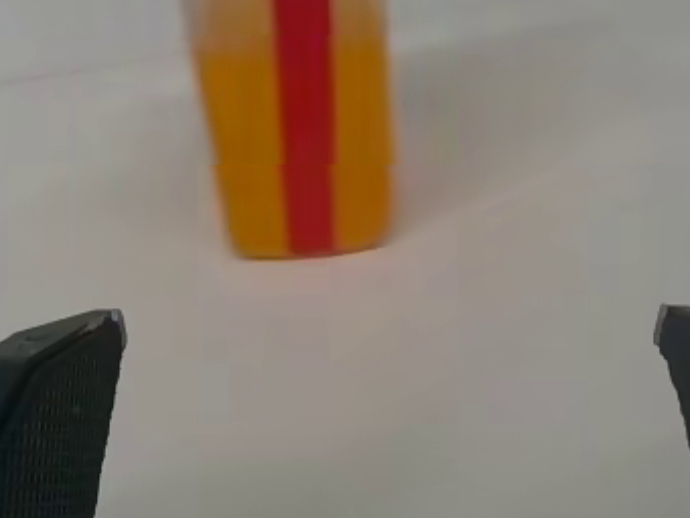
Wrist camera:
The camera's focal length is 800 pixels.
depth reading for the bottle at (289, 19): 6.7 in
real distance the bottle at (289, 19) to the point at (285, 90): 0.6 in
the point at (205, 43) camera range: 7.0 in
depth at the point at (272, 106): 7.1 in
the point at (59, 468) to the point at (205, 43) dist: 4.7 in
